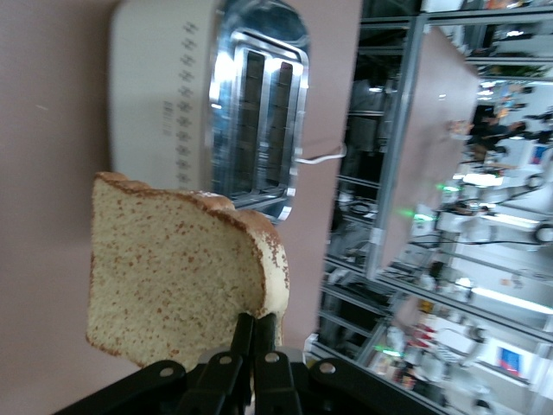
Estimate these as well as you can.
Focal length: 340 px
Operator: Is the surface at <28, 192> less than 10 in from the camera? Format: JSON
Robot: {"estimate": false}
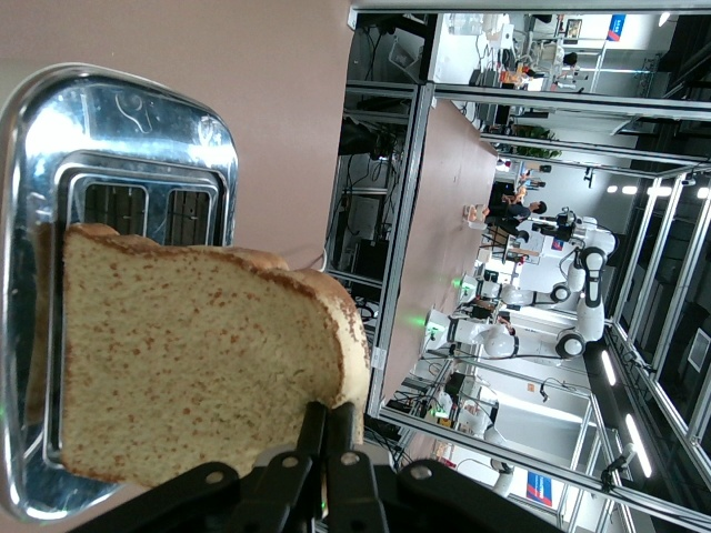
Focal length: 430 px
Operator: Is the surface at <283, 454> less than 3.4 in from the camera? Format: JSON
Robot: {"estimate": false}
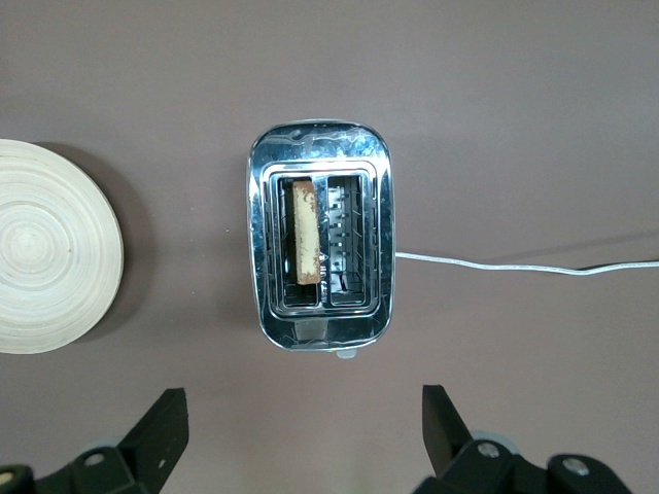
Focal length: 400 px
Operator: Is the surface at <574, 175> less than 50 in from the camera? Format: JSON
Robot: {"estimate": true}
